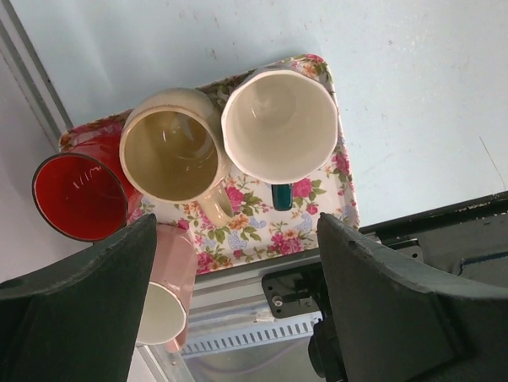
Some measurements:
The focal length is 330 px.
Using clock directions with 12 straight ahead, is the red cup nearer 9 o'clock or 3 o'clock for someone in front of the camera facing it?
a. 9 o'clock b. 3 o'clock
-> b.
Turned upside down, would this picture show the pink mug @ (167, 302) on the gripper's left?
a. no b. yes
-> a.
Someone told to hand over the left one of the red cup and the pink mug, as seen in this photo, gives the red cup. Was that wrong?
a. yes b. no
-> b.
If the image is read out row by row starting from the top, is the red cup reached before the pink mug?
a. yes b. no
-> a.
